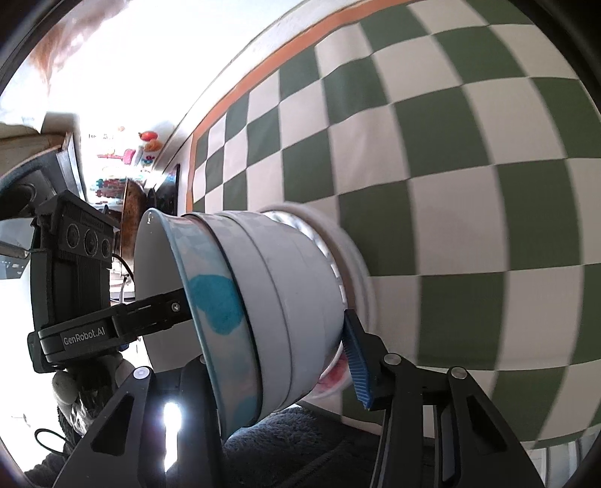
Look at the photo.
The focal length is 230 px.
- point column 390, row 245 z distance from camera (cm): 18.4
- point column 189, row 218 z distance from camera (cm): 9.1
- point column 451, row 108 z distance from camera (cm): 13.4
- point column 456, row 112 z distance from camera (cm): 13.2
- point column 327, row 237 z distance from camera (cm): 17.6
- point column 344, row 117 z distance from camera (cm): 20.7
